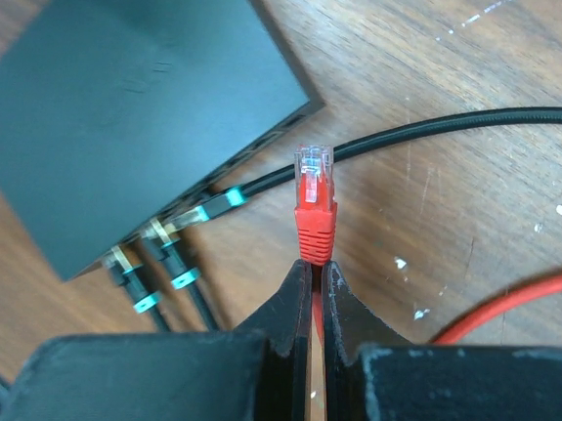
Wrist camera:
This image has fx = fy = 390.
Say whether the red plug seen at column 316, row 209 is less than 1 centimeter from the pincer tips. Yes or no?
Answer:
No
